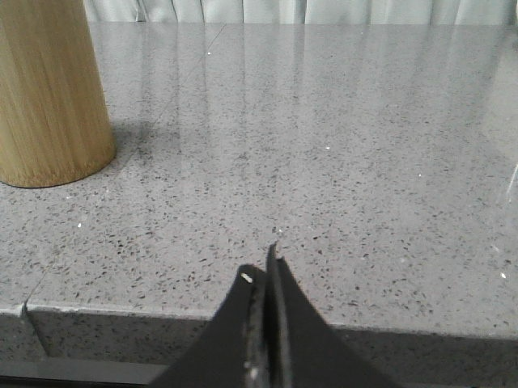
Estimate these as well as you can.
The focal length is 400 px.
1. Would the gripper still be short of the bamboo cylinder after advancing 2.8 inches in the direction it points? Answer yes or no.
Yes.
2. Tell me the sideways distance I'd have to cover to line up with the bamboo cylinder. Don't use digits.
Left by five inches.
